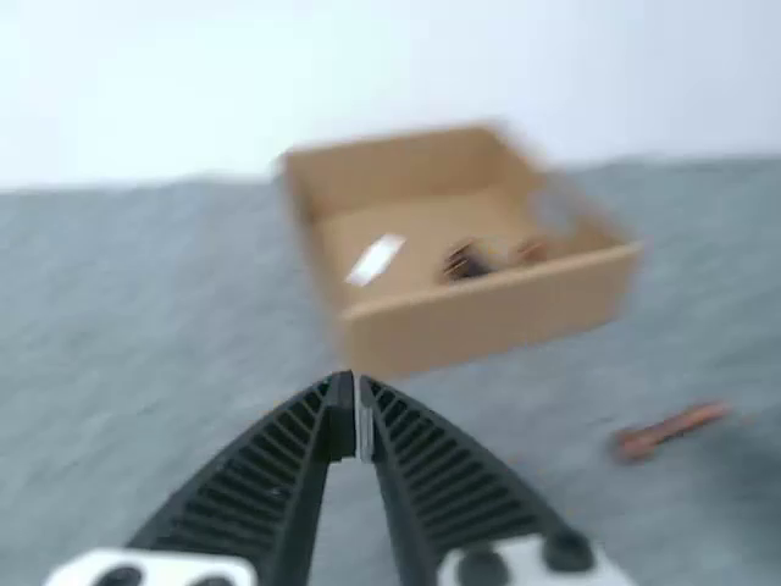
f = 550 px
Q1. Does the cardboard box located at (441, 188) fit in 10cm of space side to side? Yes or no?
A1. No

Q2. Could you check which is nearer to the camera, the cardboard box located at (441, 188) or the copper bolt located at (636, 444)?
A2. The copper bolt

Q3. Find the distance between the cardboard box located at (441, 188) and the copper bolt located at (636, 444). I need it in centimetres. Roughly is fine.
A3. 27cm

